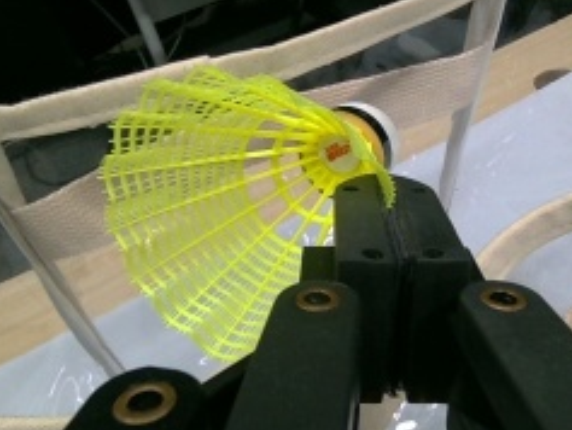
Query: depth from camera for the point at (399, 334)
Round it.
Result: 9 centimetres
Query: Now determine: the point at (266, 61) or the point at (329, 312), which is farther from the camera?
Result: The point at (266, 61)
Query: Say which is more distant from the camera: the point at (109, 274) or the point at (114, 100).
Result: The point at (109, 274)
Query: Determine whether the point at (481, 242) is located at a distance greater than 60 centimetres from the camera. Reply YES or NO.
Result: NO
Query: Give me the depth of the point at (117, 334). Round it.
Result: 35 centimetres
